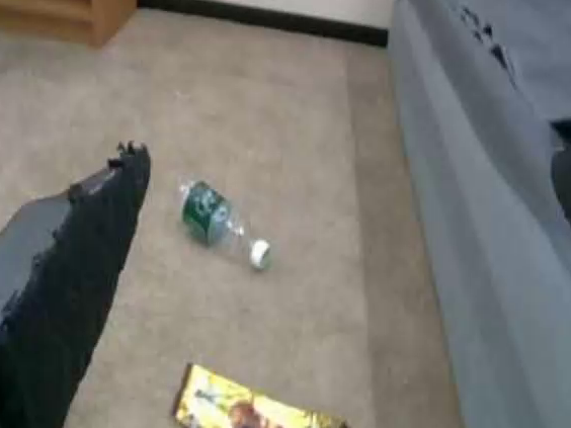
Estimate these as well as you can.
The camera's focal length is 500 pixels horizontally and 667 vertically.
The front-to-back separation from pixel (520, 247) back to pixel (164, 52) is 0.907 m.
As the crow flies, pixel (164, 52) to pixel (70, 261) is 1.353 m.
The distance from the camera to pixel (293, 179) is 0.988 m.
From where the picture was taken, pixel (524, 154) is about 0.479 m away.
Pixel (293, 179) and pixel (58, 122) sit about 0.496 m from each other.
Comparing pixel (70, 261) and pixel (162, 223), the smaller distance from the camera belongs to pixel (70, 261).
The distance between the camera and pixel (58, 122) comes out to 1.037 m.
